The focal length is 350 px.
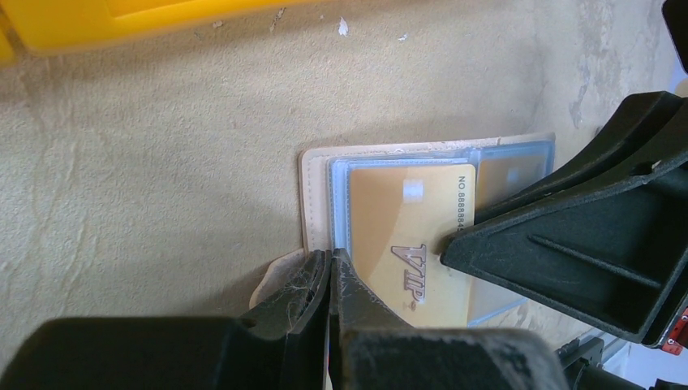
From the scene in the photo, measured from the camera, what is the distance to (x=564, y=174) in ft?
0.513

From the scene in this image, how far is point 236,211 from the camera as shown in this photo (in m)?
0.128

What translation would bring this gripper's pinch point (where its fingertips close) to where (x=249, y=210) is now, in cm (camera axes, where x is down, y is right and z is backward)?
(-2.1, -3.0, 1.7)

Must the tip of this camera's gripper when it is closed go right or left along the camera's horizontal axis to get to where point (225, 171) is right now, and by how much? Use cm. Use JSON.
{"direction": "left", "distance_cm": 3.6}

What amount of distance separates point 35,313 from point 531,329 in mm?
357

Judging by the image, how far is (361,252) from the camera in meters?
0.154

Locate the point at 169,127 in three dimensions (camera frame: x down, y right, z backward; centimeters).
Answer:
(-2.3, -5.7, -11.0)

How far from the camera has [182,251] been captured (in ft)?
0.389

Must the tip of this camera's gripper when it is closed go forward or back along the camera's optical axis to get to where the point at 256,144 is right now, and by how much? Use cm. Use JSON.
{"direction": "back", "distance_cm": 1.9}

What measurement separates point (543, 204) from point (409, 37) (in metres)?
0.099

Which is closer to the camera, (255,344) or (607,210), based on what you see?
(255,344)

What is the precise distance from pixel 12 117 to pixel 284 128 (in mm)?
77

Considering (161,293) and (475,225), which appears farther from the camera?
(475,225)

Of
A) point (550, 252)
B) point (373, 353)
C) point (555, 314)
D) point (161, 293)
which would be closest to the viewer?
point (373, 353)

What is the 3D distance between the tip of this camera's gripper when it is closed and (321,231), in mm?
12

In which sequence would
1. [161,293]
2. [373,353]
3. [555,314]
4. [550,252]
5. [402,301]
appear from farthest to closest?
[555,314]
[402,301]
[550,252]
[161,293]
[373,353]

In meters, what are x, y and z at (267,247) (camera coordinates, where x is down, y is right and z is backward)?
(0.019, -0.032, -0.138)

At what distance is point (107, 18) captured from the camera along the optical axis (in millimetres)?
70

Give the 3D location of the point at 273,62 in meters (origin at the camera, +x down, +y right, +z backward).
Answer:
(-0.050, -0.028, -0.129)

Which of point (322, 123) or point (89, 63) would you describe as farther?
point (322, 123)

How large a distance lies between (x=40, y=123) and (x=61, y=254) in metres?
0.036

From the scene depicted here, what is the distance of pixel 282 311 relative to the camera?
8.0 centimetres

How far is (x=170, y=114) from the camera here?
0.361 ft

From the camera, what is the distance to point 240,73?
4.80 inches

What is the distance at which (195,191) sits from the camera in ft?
0.388

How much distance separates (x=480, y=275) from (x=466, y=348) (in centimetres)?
11.8

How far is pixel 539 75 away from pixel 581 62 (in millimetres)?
83
